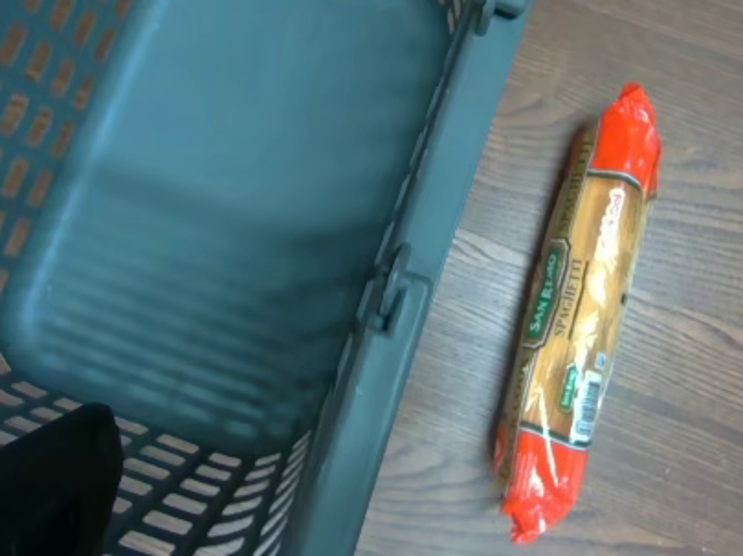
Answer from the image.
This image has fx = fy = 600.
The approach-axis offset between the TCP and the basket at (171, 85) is 37.0 centimeters.
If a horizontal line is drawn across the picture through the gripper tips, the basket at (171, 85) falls above it.
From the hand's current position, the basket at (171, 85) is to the left.
